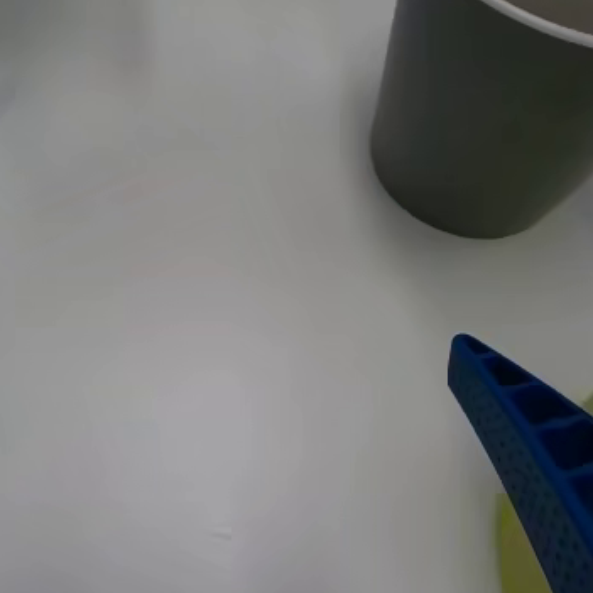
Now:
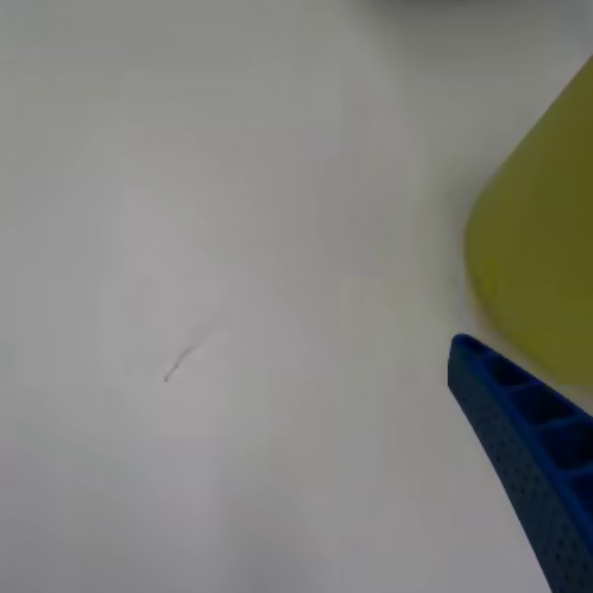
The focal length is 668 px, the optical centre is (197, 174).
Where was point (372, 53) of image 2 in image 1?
[392, 294]
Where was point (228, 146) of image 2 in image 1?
[241, 400]
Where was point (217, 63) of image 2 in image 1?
[233, 306]
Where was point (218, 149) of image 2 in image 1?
[230, 403]
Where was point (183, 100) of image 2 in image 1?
[197, 347]
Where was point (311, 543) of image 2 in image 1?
out of view
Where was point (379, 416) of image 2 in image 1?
out of view
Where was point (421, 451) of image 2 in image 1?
out of view
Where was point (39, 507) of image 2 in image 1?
out of view
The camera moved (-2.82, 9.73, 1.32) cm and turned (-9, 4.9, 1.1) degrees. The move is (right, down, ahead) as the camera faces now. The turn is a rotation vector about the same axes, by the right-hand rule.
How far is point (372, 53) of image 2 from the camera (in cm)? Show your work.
Same point in image 1: (392, 294)
Lens distortion: small
With the camera's turn undone = (392, 294) rotated by (9, -4.9, -1.1) degrees = (330, 183)
Parallax in y = 183 - 53 = 130 px
Pixels from centre = 183 - 174 = 9 px
Depth = (focal length * move down - pixels from centre * move ahead) / parallax = (668 * 9.73 - 9 * 1.32) / 130 = (6499.64 - 11.88) / 130 = 6487.76 / 130 = 49.9 cm
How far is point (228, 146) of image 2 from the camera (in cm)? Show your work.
Same point in image 1: (241, 400)
Lens distortion: small
With the camera's turn undone = (241, 400) rotated by (9, -4.9, -1.1) degrees = (186, 287)
Parallax in y = 287 - 146 = 141 px
Pixels from centre = 287 - 174 = 113 px
Depth = (focal length * move down - pixels from centre * move ahead) / parallax = (668 * 9.73 - 113 * 1.32) / 141 = (6499.64 - 149.16) / 141 = 6350.48 / 141 = 45.0 cm
